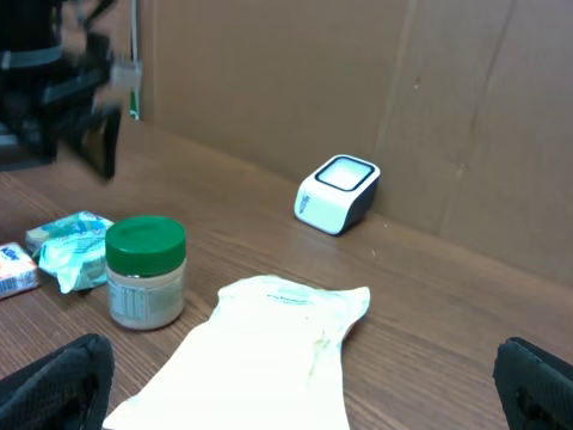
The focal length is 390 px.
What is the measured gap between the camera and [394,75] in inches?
23.62

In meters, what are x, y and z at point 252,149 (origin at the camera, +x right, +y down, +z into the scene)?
(-0.070, -0.139, 0.835)

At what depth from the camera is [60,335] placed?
341mm

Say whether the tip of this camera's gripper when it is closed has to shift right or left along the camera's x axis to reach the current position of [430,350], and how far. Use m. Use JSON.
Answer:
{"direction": "right", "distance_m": 0.137}

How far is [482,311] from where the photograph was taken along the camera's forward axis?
447mm

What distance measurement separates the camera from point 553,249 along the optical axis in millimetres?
522

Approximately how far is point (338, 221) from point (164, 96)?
0.65 m

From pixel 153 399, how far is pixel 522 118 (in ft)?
1.78

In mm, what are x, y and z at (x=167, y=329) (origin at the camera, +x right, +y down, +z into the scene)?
(-107, 104, 361)

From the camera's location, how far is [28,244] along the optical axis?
0.43 metres

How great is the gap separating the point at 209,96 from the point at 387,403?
755mm

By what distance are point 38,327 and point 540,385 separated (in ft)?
1.25

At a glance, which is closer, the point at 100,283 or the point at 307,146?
the point at 100,283

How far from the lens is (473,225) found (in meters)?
0.58

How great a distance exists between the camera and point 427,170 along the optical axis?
0.60m

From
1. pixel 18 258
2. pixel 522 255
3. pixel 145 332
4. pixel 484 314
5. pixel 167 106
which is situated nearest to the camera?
pixel 145 332

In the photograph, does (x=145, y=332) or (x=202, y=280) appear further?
(x=202, y=280)

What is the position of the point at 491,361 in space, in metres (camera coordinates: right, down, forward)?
(0.204, 0.146, 0.371)

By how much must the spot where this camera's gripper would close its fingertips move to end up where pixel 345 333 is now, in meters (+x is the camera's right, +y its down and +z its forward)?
(0.048, 0.075, 0.258)

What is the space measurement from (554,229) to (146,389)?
1.772 ft

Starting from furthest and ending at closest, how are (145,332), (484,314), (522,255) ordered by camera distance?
1. (522,255)
2. (484,314)
3. (145,332)

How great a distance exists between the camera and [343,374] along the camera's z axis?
0.34 meters

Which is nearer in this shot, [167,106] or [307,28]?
[307,28]

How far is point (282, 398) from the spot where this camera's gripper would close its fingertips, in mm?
207

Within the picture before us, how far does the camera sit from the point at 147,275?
0.33 m

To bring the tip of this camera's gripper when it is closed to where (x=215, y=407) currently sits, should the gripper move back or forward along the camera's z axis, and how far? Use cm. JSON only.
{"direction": "forward", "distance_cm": 17.6}

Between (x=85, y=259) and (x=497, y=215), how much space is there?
53.8 cm
